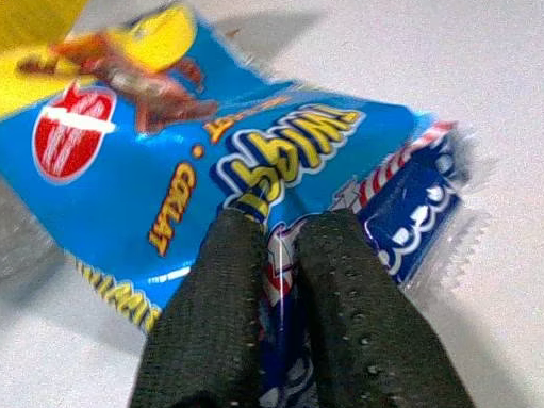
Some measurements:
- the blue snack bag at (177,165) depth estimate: 10 centimetres
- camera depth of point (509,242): 13 centimetres
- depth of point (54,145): 11 centimetres
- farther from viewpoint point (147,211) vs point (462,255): point (462,255)
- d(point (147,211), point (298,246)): 4 centimetres
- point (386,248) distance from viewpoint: 12 centimetres
